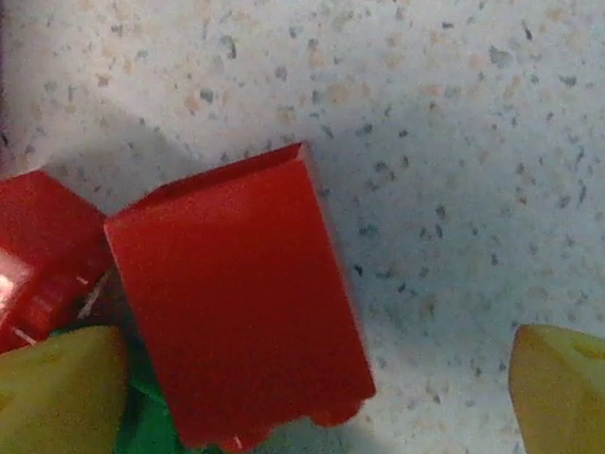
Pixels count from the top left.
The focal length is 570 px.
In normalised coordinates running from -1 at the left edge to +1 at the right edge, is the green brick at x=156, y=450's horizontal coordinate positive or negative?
negative

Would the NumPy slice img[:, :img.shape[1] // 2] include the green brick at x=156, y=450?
yes

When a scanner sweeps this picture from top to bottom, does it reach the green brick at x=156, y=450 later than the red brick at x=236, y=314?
yes

